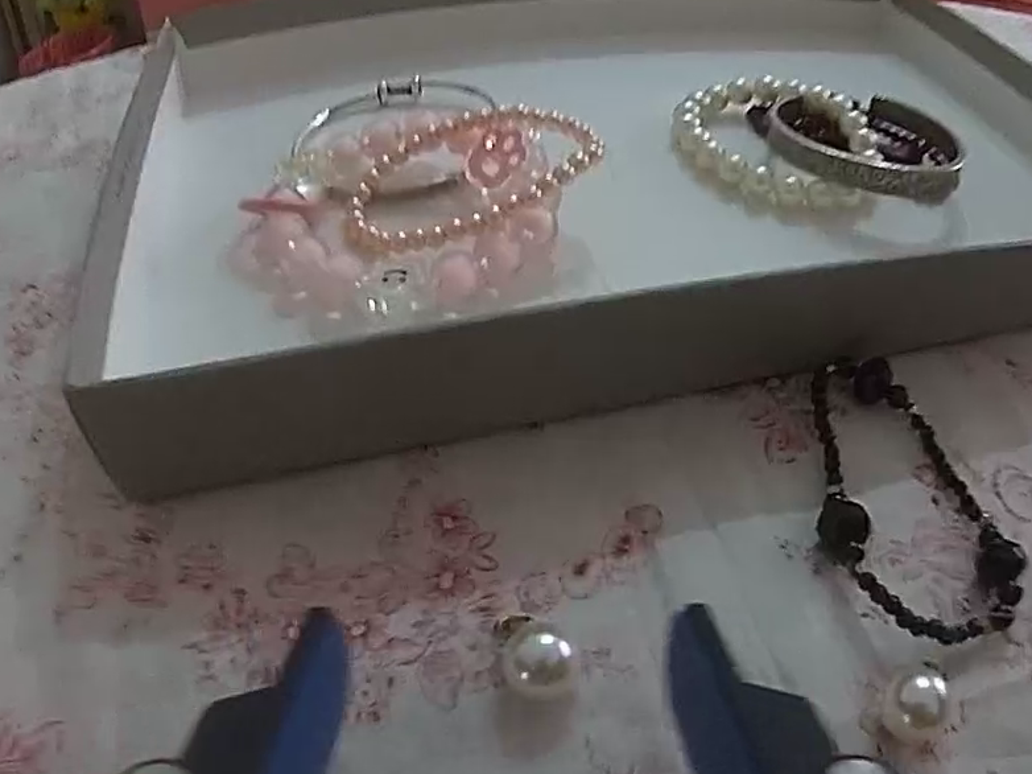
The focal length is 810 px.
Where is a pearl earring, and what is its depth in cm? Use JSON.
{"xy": [539, 667], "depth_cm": 12.7}
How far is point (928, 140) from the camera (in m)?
0.235
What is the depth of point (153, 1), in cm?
155.8
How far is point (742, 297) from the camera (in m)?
0.153
